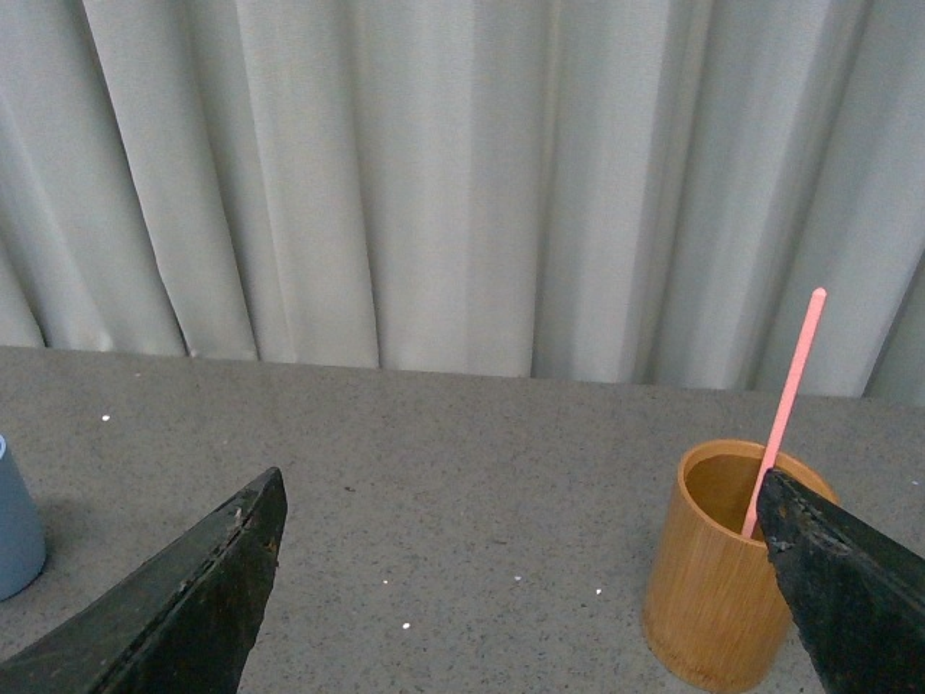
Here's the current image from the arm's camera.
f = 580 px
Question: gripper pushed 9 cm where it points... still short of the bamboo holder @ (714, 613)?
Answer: Yep

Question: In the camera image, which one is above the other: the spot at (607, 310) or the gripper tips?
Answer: The spot at (607, 310)

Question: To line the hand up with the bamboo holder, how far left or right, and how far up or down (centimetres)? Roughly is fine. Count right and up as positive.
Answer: (13, -21)

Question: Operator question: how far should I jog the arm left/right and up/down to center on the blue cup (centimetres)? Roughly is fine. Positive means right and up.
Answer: (-31, -23)

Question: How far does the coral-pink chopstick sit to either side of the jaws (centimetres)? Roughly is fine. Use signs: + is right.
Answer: 18

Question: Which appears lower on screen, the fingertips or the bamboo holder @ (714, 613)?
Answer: The bamboo holder @ (714, 613)

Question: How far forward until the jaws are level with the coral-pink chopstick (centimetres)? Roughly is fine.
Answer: 21

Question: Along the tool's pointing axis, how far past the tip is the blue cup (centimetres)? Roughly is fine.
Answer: 20

